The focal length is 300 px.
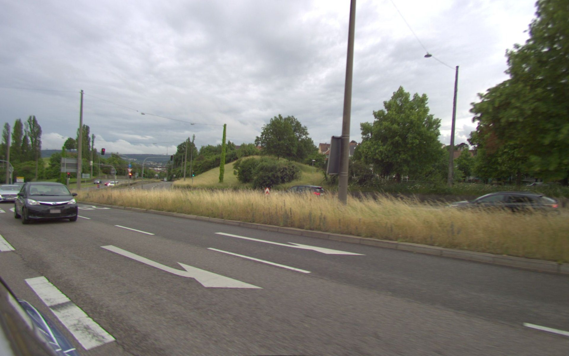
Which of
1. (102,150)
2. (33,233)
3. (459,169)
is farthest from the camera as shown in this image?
(102,150)

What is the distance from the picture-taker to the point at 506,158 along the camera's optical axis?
918 inches

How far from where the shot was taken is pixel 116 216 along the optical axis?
1397 cm

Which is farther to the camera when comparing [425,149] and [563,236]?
[425,149]

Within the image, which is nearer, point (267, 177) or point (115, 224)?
point (115, 224)

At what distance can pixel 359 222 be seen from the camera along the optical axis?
8.82 m

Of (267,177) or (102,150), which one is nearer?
(267,177)

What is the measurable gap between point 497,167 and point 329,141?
21.1m

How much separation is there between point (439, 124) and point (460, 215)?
972 inches

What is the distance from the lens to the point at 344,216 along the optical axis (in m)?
9.88

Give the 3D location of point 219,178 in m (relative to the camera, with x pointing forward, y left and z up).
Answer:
(51.70, 10.61, -0.29)

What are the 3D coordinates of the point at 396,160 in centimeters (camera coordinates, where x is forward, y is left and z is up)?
(2893, -1134, 154)

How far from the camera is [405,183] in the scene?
29.8 meters

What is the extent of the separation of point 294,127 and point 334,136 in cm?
5465

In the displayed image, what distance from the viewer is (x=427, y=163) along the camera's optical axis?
2952cm

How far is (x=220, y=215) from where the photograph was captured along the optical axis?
12815 millimetres

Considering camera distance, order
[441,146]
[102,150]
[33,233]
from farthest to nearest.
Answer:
[102,150] > [441,146] > [33,233]

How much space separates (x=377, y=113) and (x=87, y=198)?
2846 centimetres

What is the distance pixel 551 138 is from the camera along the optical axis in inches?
263

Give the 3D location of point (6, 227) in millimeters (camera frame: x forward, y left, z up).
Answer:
(9881, 9140, -1634)

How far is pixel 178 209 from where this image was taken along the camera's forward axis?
14941 mm

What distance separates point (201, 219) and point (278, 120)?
171ft

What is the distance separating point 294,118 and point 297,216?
57.6 meters
